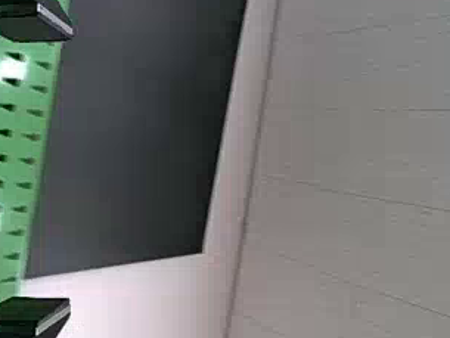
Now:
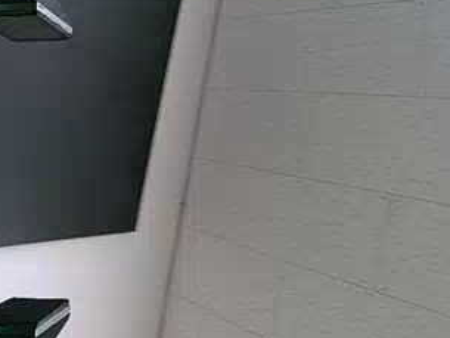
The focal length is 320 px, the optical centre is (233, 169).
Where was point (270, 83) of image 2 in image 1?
[334, 100]
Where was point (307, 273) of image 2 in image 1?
[382, 298]
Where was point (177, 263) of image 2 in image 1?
[240, 282]
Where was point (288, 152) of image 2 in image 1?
[356, 171]
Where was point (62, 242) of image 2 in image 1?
[137, 263]
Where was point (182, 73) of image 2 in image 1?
[243, 94]
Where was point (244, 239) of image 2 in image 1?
[310, 260]
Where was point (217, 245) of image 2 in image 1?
[282, 266]
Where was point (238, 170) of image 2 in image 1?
[302, 189]
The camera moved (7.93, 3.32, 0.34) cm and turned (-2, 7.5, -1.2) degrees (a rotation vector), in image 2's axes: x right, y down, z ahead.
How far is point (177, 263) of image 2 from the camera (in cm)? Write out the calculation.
Match in image 1: (240, 282)
Lens distortion: small
Corrected for the turn = (240, 282) rotated by (2, -7.5, 1.2) degrees = (196, 270)
Shift in x = 196 - 177 = 19 px
Pixels from centre = 196 - 233 = -37 px
Depth = (focal length × move right - pixels from centre × move ahead) / shift = (320 × 7.93 - (-37) × 0.34) / 19 = (2537.6 - (-12.58)) / 19 = 2550.18 / 19 = 134.2 cm
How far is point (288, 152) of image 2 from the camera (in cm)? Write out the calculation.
Match in image 1: (356, 171)
Lens distortion: small
Corrected for the turn = (356, 171) rotated by (2, -7.5, 1.2) degrees = (310, 162)
Shift in x = 310 - 288 = 22 px
Pixels from centre = 310 - 233 = 77 px
Depth = (focal length × move right - pixels from centre × move ahead) / shift = (320 × 7.93 - 77 × 0.34) / 22 = (2537.6 - 26.18) / 22 = 2511.42 / 22 = 114.2 cm
